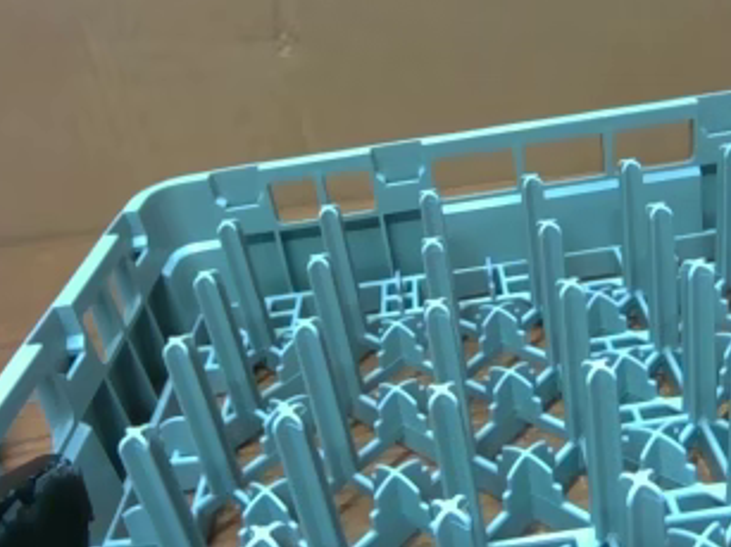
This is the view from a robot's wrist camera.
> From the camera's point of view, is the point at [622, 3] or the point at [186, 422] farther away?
the point at [622, 3]
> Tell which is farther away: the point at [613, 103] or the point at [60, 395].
the point at [613, 103]
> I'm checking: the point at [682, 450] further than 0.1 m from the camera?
yes
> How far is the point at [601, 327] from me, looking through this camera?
~0.421 m
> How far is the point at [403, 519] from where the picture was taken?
~0.325 m
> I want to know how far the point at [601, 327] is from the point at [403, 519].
~0.166 m
